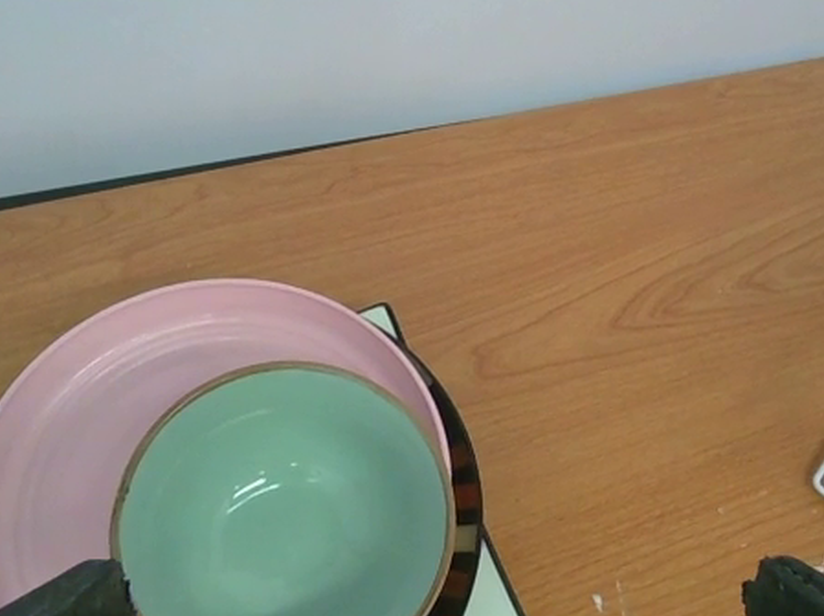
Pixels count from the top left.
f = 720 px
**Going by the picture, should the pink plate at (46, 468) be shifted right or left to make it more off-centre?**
left

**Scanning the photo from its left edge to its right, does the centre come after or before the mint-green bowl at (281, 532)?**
after

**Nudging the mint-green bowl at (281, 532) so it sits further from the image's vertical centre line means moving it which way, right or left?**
left

